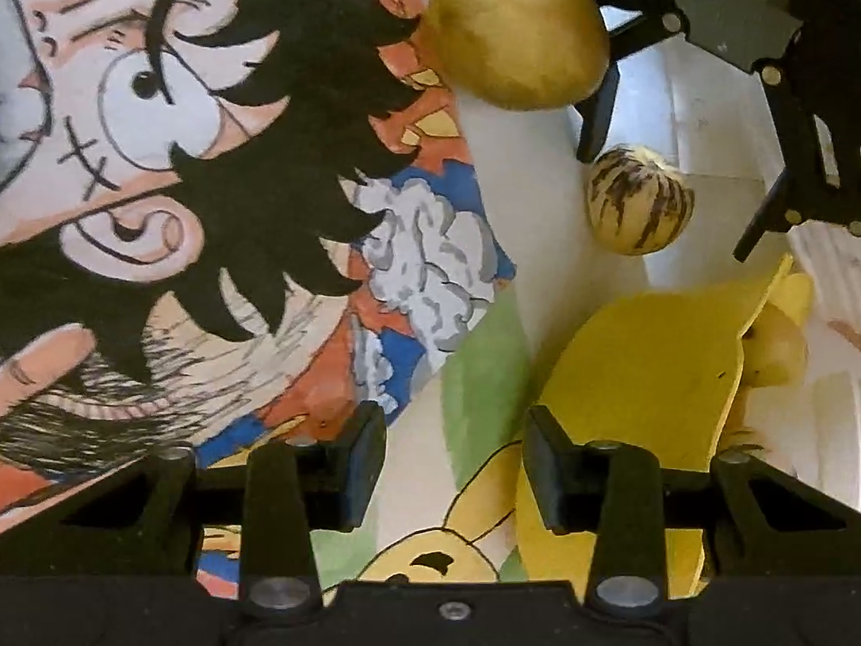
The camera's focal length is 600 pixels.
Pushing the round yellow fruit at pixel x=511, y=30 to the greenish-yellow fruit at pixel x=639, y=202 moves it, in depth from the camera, farther
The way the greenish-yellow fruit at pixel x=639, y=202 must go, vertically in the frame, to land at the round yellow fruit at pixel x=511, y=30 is up.
